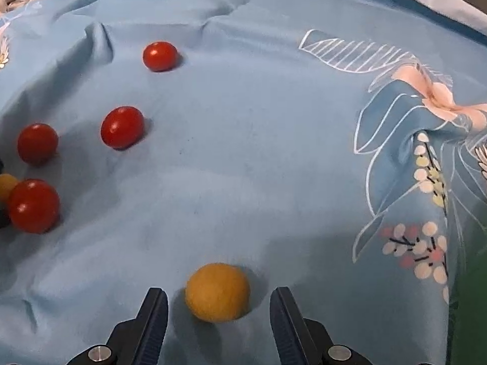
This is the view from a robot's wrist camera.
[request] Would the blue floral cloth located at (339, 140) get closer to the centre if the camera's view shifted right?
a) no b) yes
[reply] b
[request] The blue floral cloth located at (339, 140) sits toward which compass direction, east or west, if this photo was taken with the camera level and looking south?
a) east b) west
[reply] b
